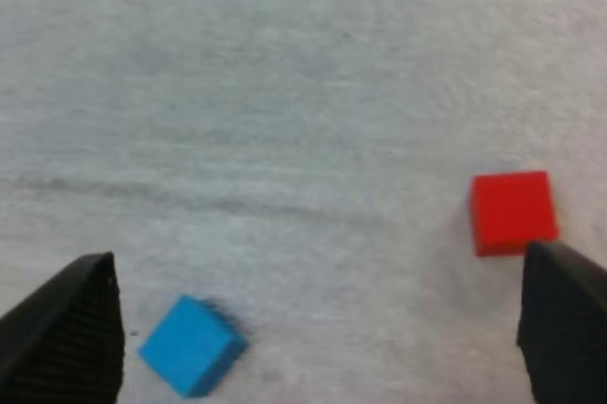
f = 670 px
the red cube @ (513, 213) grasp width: 4.3cm
